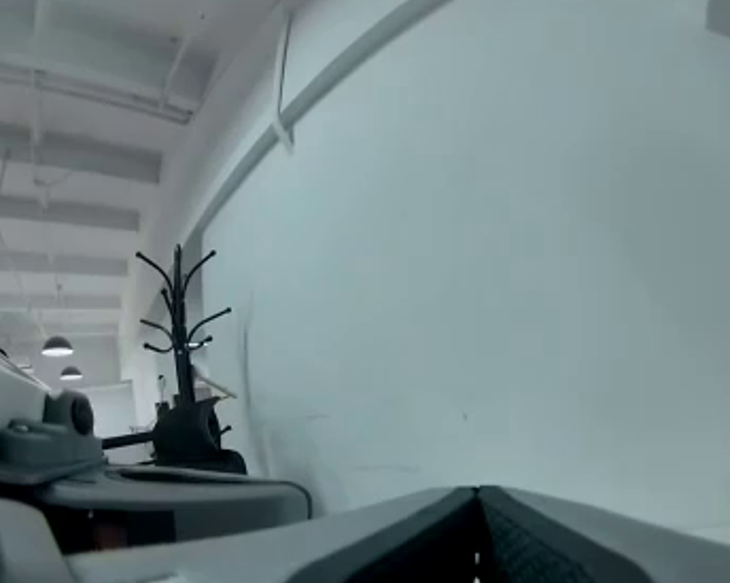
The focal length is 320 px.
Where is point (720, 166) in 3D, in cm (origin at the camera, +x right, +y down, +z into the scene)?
(56.1, -23.9, 30.3)

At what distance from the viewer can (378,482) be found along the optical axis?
82.0 cm

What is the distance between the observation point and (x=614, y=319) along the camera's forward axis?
0.428m

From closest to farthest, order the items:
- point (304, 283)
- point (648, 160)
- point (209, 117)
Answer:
point (648, 160) < point (304, 283) < point (209, 117)

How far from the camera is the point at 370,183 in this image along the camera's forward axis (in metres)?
0.957

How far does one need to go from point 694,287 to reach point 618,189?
0.737 ft

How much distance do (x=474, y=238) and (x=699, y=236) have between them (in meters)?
0.444

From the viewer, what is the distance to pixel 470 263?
2.195 ft

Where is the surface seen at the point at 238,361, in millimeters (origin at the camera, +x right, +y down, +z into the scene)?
(-621, 325, 1586)

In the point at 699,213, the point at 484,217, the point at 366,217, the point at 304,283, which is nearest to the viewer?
the point at 699,213

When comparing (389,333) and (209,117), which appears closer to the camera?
(389,333)

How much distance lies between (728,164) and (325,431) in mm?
1228

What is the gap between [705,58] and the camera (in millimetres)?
313

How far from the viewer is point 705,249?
1.048 feet

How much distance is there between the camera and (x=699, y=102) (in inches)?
12.97

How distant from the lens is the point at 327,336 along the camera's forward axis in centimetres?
103.3

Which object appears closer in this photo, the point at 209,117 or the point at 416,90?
the point at 416,90

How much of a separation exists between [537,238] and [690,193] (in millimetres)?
296

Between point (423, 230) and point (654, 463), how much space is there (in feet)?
2.311

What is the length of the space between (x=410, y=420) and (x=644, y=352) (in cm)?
55.2

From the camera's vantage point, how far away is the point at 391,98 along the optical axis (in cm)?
94.8

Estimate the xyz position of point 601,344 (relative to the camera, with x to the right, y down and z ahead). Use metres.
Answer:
(0.398, 0.088, 0.439)
